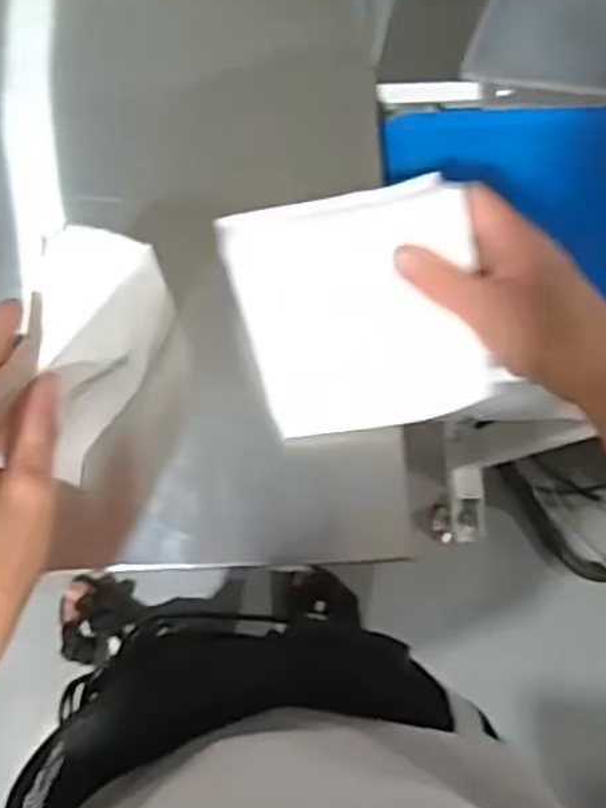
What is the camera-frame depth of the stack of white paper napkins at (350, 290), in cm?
41.6
